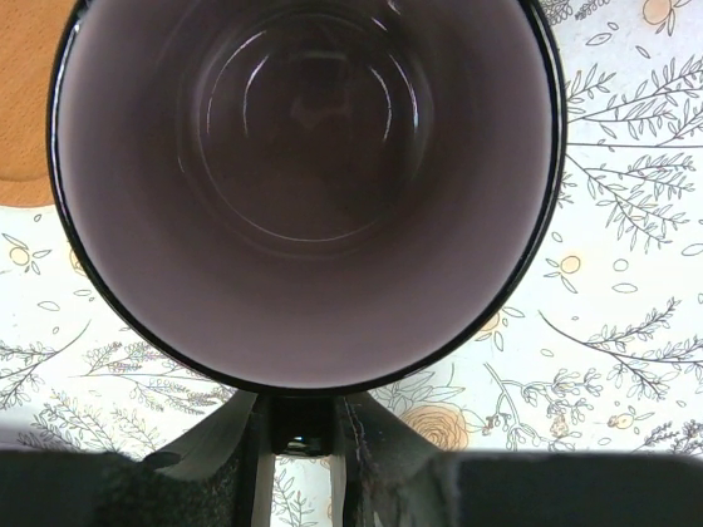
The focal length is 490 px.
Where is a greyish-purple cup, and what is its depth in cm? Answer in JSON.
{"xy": [305, 191], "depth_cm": 16.6}
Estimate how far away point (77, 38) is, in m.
0.078
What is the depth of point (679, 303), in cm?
21.8
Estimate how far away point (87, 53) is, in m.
0.081
